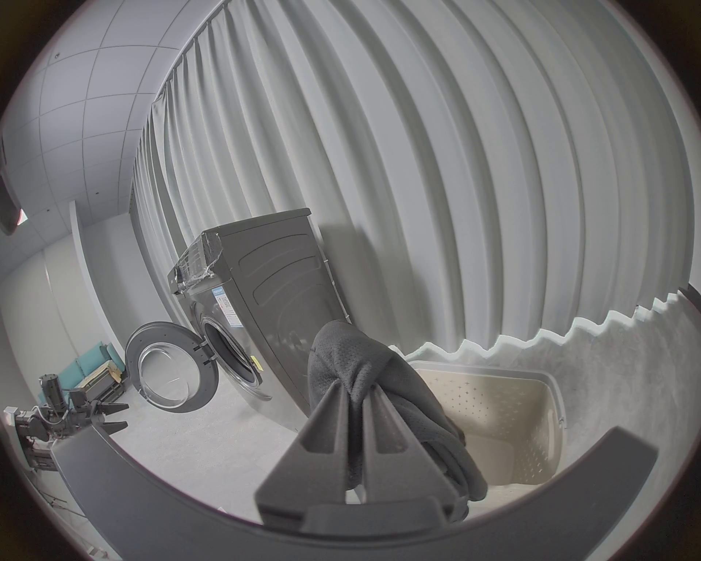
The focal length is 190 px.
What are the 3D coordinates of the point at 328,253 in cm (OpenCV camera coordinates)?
(-11.0, -12.4, 87.5)

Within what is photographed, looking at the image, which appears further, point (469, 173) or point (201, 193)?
point (201, 193)

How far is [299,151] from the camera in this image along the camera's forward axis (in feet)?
2.418

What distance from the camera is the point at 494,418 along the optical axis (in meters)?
0.381

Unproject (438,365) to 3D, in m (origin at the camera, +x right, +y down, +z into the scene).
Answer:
(0.225, 0.224, 0.443)

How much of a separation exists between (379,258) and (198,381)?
1014mm

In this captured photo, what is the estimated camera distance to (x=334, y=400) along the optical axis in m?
0.074

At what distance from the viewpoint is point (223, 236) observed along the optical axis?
394 mm

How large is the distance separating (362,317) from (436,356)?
44.3 centimetres

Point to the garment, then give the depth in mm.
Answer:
[351, 358], 91 mm

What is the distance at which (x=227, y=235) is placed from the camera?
405mm

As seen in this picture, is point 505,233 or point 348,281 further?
point 348,281

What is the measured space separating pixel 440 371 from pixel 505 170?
710mm

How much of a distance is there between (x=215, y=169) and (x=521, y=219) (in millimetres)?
1723

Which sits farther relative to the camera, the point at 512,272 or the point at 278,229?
the point at 512,272

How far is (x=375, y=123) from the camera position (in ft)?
2.060

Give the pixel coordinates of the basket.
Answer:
(511, 408)

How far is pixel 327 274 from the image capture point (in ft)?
2.408

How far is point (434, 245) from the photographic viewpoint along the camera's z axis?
0.701 meters
